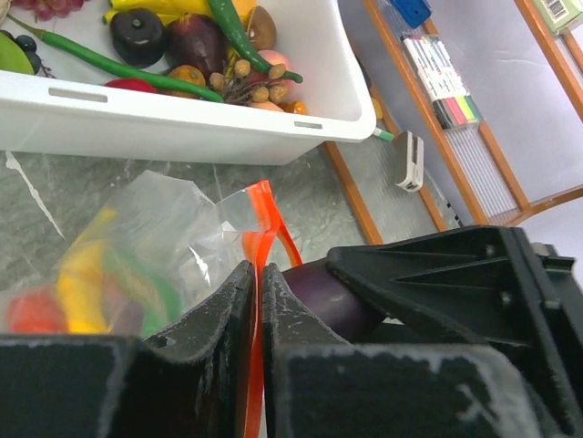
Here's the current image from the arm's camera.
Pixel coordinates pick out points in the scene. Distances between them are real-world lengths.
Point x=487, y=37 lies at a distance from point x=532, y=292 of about 635 millimetres.
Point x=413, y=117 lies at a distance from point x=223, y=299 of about 693 millimetres.
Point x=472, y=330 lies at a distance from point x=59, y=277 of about 345 millimetres.
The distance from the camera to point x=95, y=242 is 373 millimetres.
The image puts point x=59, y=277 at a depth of 350 millimetres.
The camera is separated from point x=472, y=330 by 151 millimetres.
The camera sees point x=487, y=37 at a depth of 644 millimetres.
